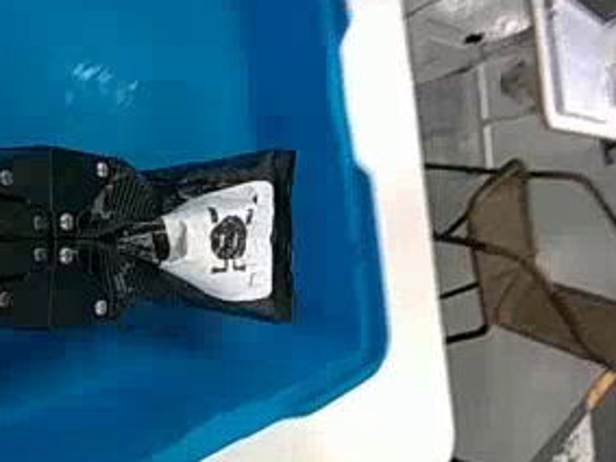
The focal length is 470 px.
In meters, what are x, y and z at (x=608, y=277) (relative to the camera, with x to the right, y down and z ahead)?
(2.404, 0.376, 3.762)

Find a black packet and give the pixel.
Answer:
(233,242)

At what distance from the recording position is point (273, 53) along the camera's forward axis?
0.959 ft

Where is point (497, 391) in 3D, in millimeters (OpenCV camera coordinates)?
(935, 793, 2322)

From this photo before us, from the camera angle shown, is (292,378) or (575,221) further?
(575,221)

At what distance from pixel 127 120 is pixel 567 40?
0.98m

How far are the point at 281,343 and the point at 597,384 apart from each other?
3774 millimetres

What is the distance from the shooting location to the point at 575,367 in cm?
307.5

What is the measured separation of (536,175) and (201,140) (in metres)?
1.40

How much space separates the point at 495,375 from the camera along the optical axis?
2.31 m

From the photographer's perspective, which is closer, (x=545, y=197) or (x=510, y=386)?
(x=510, y=386)

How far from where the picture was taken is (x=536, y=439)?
2574 mm

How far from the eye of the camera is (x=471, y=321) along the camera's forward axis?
2110 mm

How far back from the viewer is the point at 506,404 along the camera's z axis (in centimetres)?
237.1

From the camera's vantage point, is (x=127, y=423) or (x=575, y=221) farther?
(x=575, y=221)

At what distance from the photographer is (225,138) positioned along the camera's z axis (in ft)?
0.98

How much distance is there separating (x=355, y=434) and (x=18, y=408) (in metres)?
0.24

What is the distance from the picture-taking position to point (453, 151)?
2.02 m
